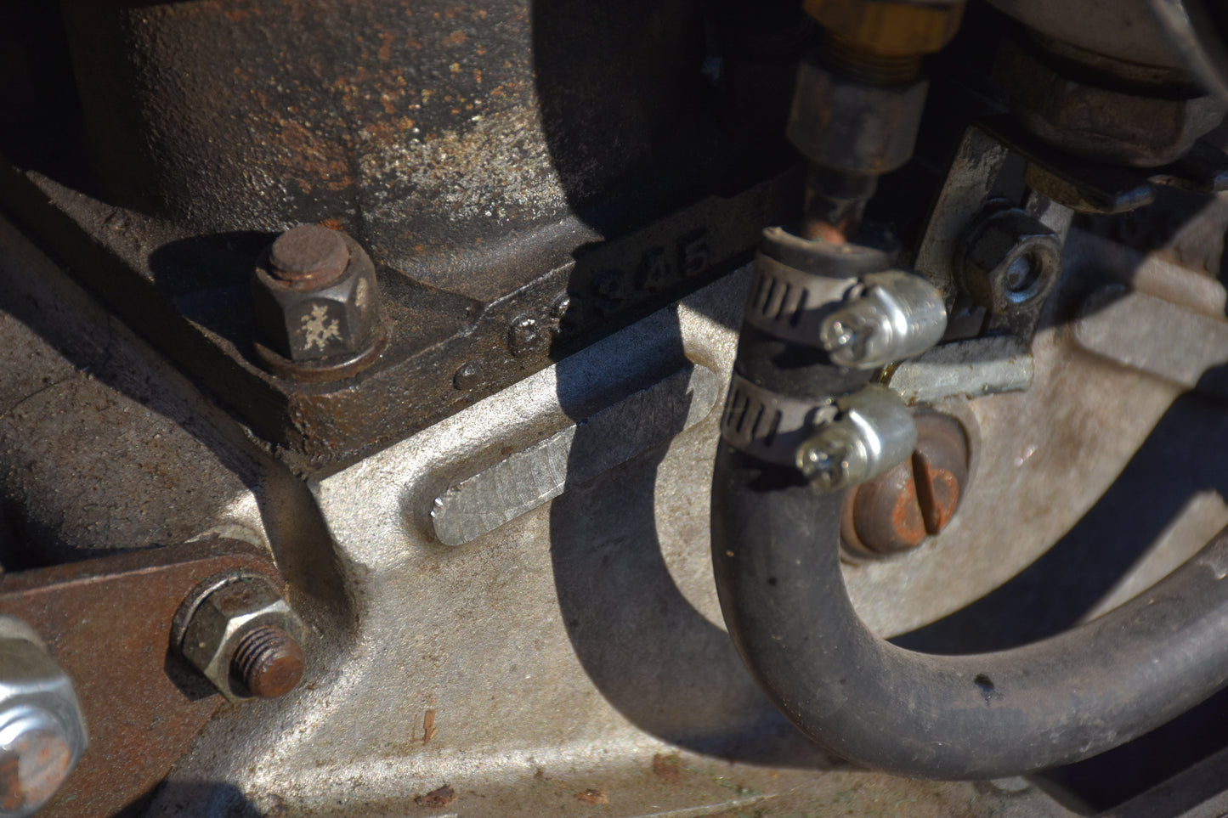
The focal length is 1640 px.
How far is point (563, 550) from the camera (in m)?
0.24
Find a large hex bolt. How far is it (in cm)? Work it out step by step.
Pixel: (316, 305)
Edges: (306, 225), (325, 377)
Size in pixels = √((325 − 306)² + (377 − 225)²) = 153 px
Actual size ≈ 2.0 cm
Distance = focal length × actual size / size in pixels = 1640 × 2.0 / 153 = 21.4 cm
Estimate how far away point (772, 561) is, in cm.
21.3
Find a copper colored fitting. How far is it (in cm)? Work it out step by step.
Pixel: (910, 493)
Edges: (857, 551), (963, 430)
Size in pixels = √((963 − 857)² + (551 − 430)²) = 161 px
Actual size ≈ 2.6 cm
Distance = focal length × actual size / size in pixels = 1640 × 2.6 / 161 = 26.5 cm
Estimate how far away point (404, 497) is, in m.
0.22
